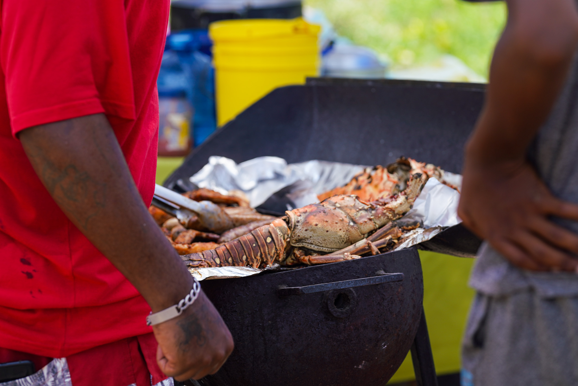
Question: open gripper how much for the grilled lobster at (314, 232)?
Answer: approximately 0.3 ft

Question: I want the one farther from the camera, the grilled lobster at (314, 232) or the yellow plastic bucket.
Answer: the yellow plastic bucket

